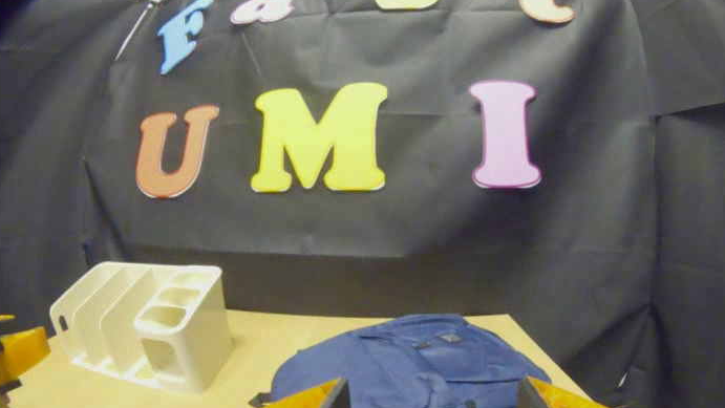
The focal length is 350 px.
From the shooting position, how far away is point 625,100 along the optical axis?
63.8 cm

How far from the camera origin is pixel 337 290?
82.0 centimetres

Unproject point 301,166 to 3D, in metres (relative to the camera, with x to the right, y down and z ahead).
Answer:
(-0.151, -0.109, 0.846)

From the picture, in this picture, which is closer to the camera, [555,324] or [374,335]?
[374,335]

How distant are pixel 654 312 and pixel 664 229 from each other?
0.797ft

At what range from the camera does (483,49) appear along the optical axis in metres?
0.773

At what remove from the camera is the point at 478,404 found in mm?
300

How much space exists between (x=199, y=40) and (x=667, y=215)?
4.704 ft

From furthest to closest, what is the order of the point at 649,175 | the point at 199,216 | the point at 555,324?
the point at 199,216 → the point at 555,324 → the point at 649,175

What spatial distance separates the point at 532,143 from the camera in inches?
28.13

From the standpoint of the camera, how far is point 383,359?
15.79 inches

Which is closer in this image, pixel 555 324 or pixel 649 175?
pixel 649 175

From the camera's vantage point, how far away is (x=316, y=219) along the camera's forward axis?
2.718 feet

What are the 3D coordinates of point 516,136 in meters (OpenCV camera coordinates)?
(0.340, -0.186, 0.722)

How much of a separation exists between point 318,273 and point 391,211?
24.5 cm

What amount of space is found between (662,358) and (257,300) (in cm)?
106.5

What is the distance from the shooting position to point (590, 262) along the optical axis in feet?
2.241

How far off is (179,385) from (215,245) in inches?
19.87

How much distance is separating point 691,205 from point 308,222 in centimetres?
88.2

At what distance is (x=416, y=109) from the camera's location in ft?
2.638

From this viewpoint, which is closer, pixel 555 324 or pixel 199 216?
pixel 555 324

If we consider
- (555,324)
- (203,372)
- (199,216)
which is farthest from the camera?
(199,216)

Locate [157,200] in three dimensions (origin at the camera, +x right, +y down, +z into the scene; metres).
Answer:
(-0.613, -0.040, 0.898)
